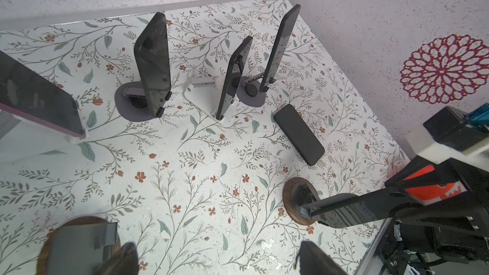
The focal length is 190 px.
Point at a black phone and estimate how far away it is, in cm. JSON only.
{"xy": [288, 119], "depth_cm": 47.6}
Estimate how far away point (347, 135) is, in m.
0.548
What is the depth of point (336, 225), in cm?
35.0
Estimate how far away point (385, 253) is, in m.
0.431
